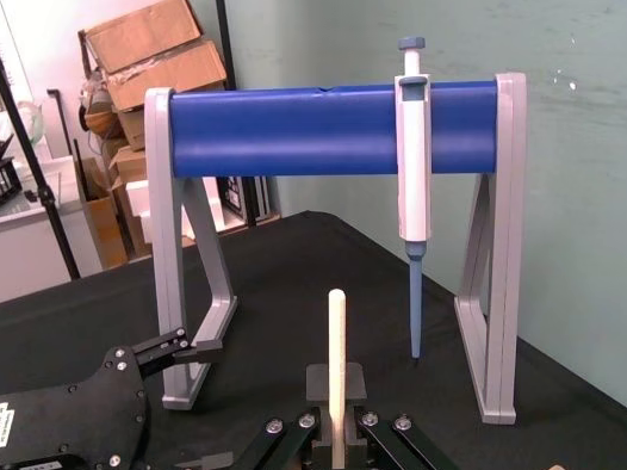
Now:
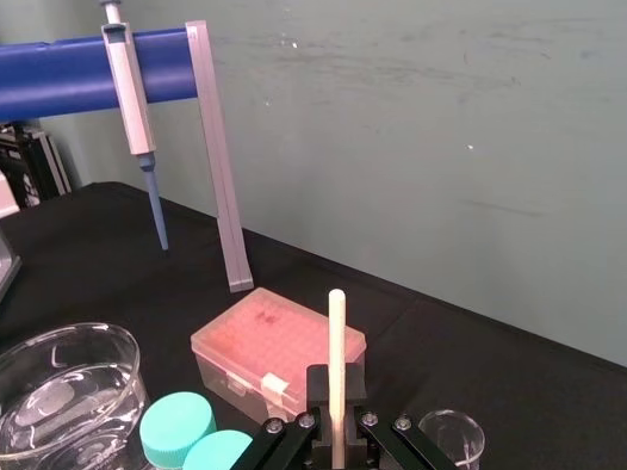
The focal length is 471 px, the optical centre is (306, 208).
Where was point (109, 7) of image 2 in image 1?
[409, 53]
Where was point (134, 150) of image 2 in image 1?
[409, 235]
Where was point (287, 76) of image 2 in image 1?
[551, 122]
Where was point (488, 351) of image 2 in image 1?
out of view
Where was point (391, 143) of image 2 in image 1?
out of view
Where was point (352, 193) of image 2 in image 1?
[613, 279]
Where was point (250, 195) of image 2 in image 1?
[465, 244]
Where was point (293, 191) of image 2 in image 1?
[525, 255]
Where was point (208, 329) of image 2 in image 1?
out of view
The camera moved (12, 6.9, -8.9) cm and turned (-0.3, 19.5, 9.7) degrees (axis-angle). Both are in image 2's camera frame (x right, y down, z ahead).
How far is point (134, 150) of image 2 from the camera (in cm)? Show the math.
Match in image 1: (409, 235)
Lens distortion: small
Without the rotation = (409, 235) rotated by (0.3, -19.5, -9.7) degrees = (250, 228)
Disparity in x = 250 - 134 = 116 px
Pixels from centre = 250 - 306 = -56 px
Depth = (focal length * move right - pixels from centre * move ahead) / disparity = (471 * 12 - (-56) * (-8.9)) / 116 = (5652 - 498.4) / 116 = 5153.6 / 116 = 44.4 cm
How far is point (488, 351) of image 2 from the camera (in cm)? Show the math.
Match in image 1: out of view, so can't triangulate
Depth: about 41.1 cm
